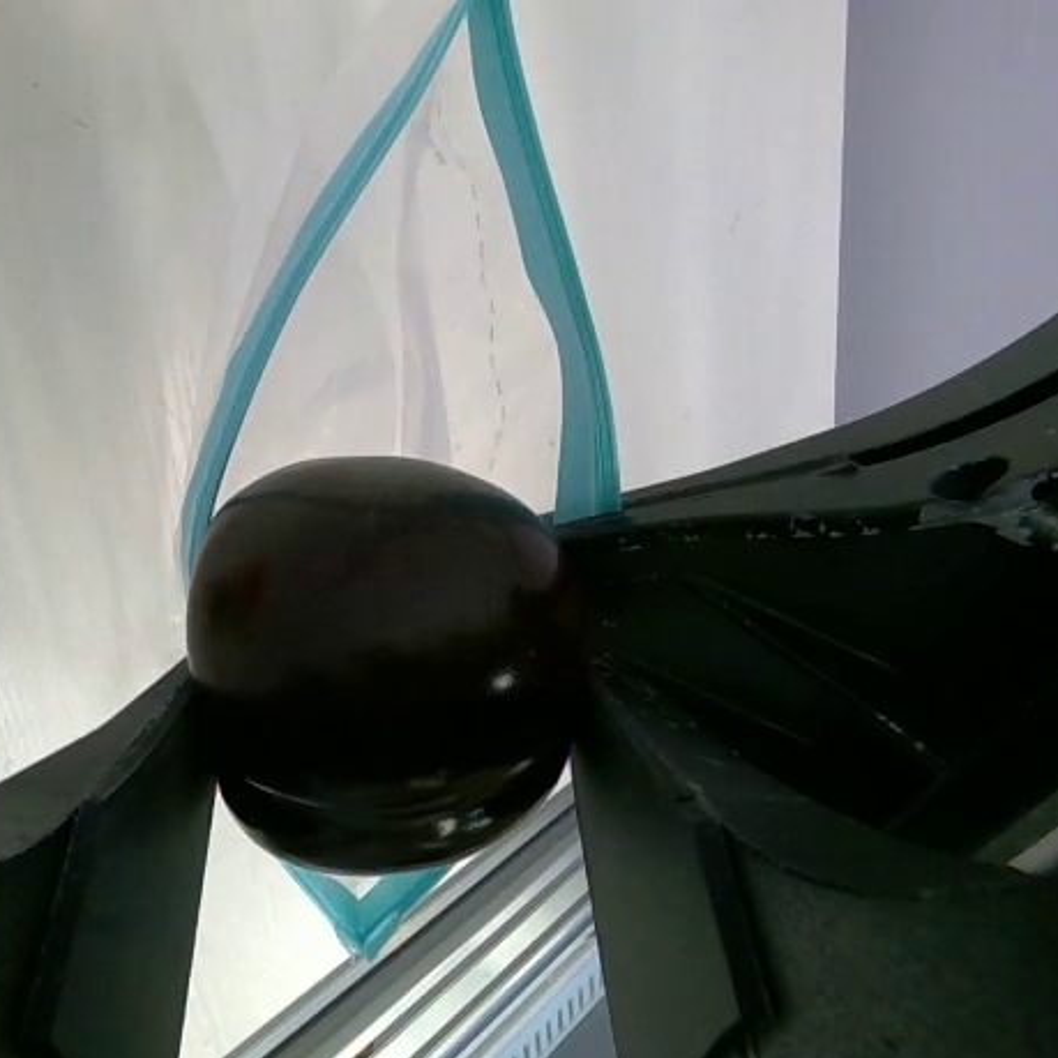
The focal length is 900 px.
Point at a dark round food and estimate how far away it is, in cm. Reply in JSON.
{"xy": [388, 628], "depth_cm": 11.7}
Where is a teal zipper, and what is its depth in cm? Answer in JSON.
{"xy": [586, 443], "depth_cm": 15.7}
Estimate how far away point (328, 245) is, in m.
0.343
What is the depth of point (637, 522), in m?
0.148
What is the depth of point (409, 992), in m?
0.447
